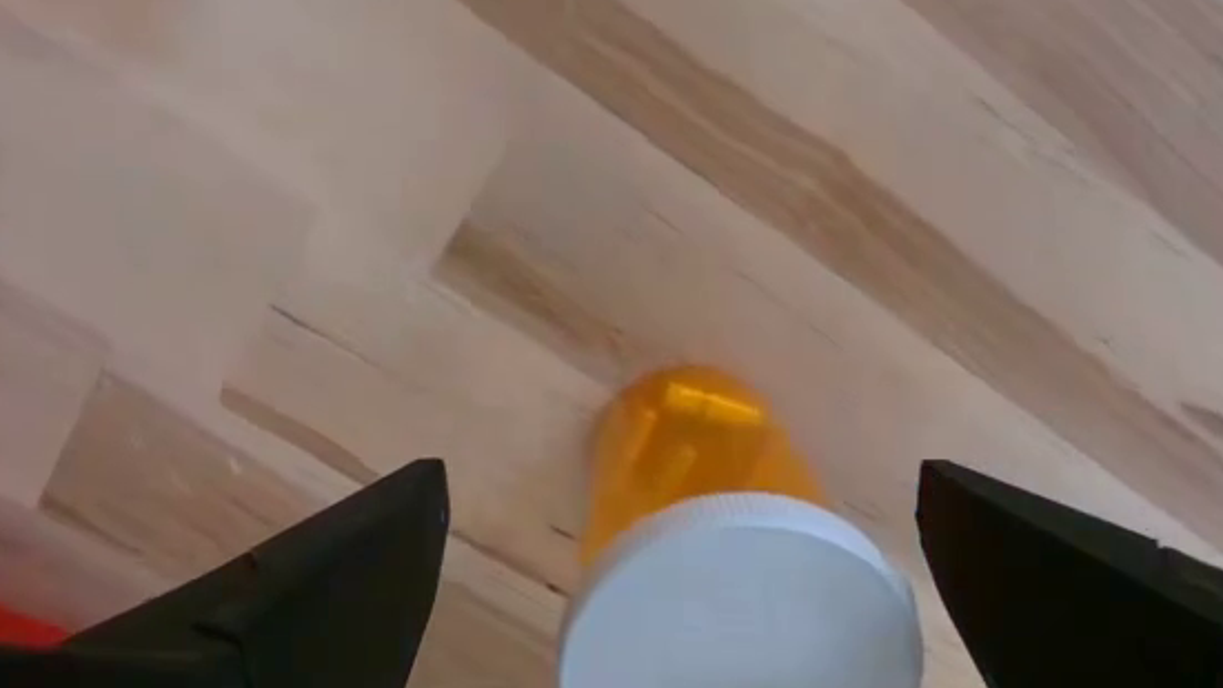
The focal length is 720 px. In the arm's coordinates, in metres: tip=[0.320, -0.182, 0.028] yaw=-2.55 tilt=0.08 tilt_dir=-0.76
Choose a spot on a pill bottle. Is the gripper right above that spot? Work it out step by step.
Pill bottle: pixel (729, 573)
Going straight down, the gripper lands at: (695, 485)
Error right in the image: about 0.002 m
Error up in the image: about 0.002 m
Image right, in the arm's axes = (cos(yaw), sin(yaw)) = (cos(-2.55), sin(-2.55)) = (-0.830, -0.558)
Image up, in the arm's axes = (-sin(yaw), cos(yaw)) = (0.558, -0.830)
Move = error right * image right + error up * image up = 0.002 * (-0.830, -0.558) + 0.002 * (0.558, -0.830) = (-0.001, -0.003) m
New position = tip + move = (0.320, -0.182) + (-0.001, -0.003) = (0.319, -0.185) m
Length of the move = sqrt((-0.001)^2 + (-0.003)^2) = 0.003 m
Lined up (within 0.02 m)? 0.003 < 0.02, so yes
